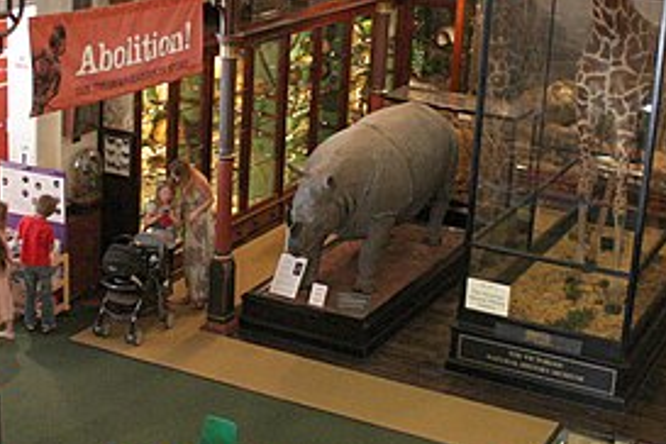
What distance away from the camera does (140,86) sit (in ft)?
40.4

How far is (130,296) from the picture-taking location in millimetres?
13472

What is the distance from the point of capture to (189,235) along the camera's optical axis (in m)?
14.4

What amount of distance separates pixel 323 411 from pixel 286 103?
612cm

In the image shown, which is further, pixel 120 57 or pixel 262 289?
pixel 262 289

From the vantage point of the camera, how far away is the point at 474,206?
1281cm

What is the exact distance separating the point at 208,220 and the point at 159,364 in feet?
6.15

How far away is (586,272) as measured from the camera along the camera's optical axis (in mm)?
12673

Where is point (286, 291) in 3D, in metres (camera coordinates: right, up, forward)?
(-0.47, -0.70, 13.87)

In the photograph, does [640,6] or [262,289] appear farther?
[262,289]

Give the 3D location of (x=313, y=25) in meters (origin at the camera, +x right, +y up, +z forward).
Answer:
(-0.25, 2.54, 17.60)

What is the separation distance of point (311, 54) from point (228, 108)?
408cm

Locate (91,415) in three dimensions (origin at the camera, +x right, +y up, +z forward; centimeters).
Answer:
(-210, -169, 1187)

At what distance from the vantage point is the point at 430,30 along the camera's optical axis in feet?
69.0

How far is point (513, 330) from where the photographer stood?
1292 centimetres

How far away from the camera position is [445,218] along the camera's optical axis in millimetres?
17070

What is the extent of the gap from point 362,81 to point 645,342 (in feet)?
24.9

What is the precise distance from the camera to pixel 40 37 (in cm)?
1102

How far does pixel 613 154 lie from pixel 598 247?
854 millimetres

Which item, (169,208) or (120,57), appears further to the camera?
(169,208)

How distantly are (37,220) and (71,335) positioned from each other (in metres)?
1.22
